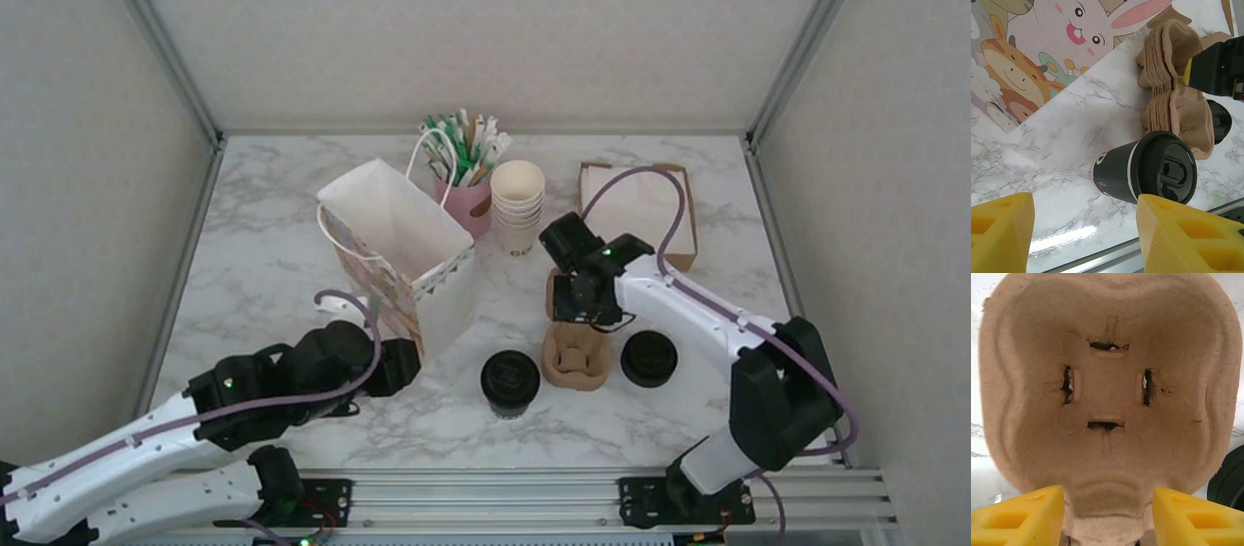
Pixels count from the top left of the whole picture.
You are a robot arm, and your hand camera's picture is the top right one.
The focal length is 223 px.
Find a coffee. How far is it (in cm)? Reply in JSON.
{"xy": [1147, 173], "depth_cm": 21.4}
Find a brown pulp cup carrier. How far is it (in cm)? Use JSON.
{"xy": [1176, 102], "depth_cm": 33.2}
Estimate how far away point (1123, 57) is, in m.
0.38
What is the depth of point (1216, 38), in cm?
47.6
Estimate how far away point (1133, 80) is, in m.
0.39
